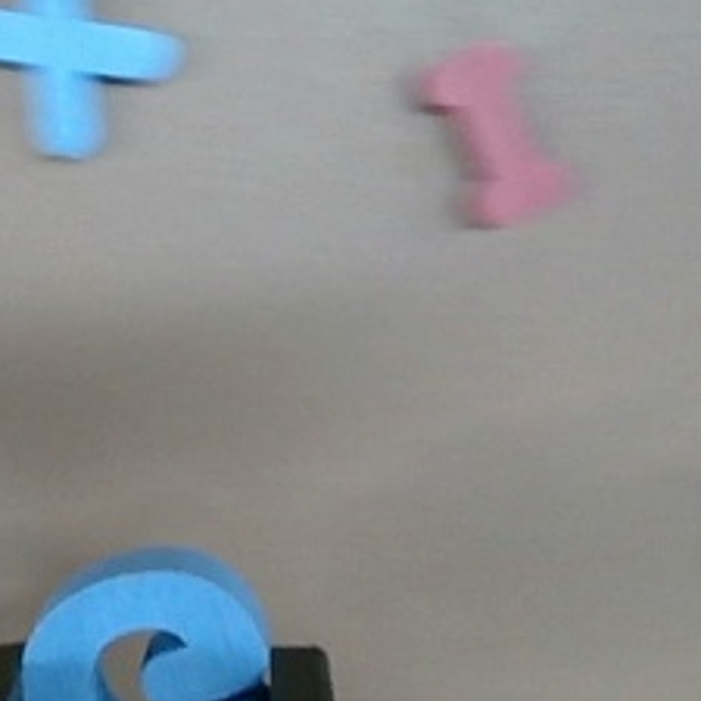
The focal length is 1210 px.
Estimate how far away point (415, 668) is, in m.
0.223
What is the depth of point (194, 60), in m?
0.214
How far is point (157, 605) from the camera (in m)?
0.149
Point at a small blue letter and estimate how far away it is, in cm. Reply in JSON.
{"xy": [147, 683], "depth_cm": 15.2}
